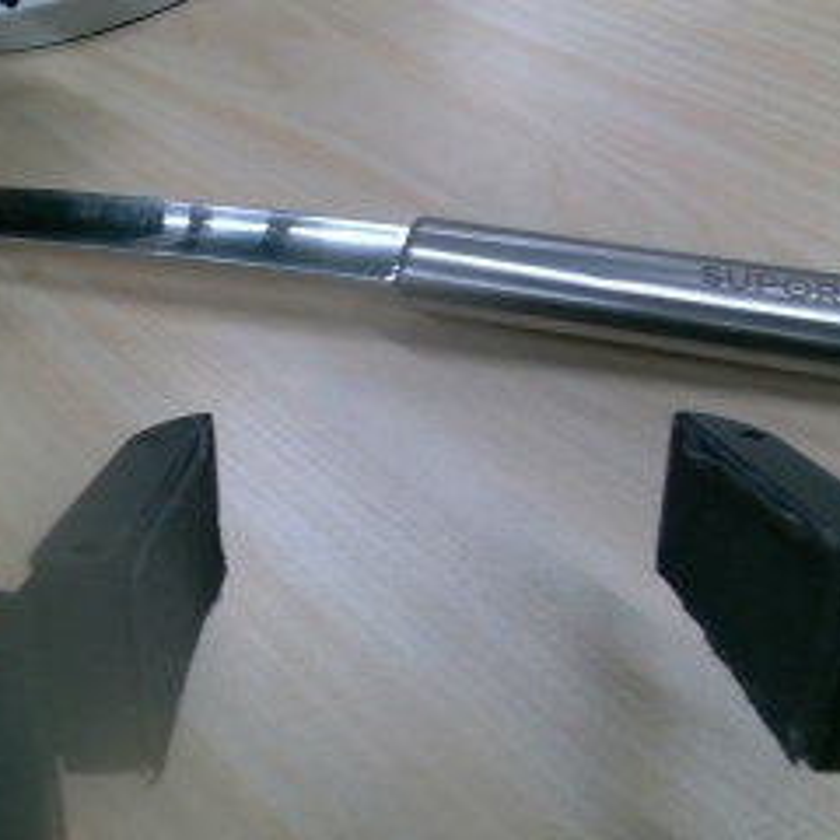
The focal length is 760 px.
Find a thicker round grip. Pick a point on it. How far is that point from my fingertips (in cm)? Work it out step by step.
Where the fingertips would meet: pixel (433, 463), depth ≈ 11.2 cm
Thicker round grip: pixel (831, 323), depth ≈ 13.8 cm
Forward = object depth - fingertip depth = 13.8 - 11.2 = 2.6 cm
Right of the fingertips ≈ 7.5 cm
Down from the fingertips ≈ -2.4 cm
Total distance = sqrt(forward^2 + right^2 + down^2) = sqrt(2.6^2 + 7.5^2 + (-2.4)^2) = 8.3 cm
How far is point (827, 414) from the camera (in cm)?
14.3
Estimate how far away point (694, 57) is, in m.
0.197
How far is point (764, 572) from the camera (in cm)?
7.8
